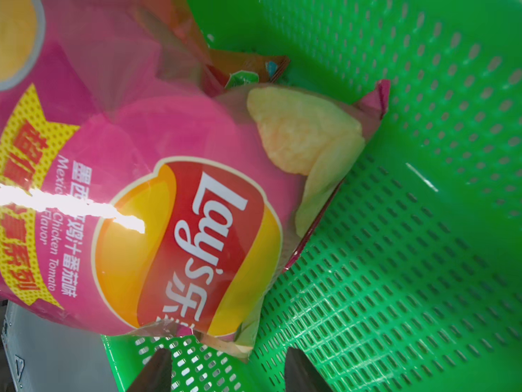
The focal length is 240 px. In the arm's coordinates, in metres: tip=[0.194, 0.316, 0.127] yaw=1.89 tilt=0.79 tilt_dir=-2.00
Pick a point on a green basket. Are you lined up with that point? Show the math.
Green basket: pixel (424, 299)
Spot straight below the gripper: (312, 299)
Gap right in the image ≈ 0.068 m
Gap up in the image ≈ 0.010 m
Image right, in the arm's axes = (cos(yaw), sin(yaw)) = (cos(1.89), sin(1.89)) = (-0.314, 0.949)
Image up, in the arm's axes = (-sin(yaw), cos(yaw)) = (-0.949, -0.314)
Move = gap right × image right + gap up × image up = 0.068 × (-0.314, 0.949) + 0.010 × (-0.949, -0.314) = (-0.031, 0.061) m
Goal = tip + move = (0.194, 0.316) + (-0.031, 0.061) = (0.163, 0.377) m
Length of the move = √((-0.031)² + 0.061²) = 0.068 m
Lined up (within 0.02 m)? 0.068 ≥ 0.02, so no
